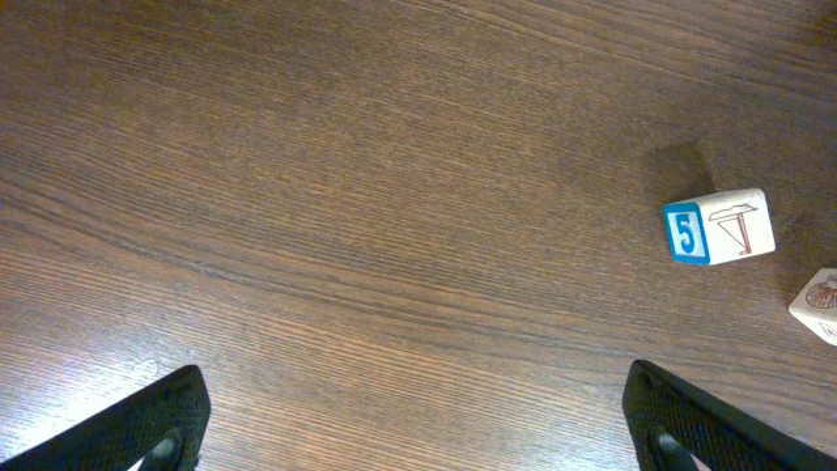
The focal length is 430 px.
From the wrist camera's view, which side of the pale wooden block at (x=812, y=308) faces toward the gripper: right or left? Left.
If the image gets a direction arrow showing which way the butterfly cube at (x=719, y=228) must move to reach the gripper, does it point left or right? Left.
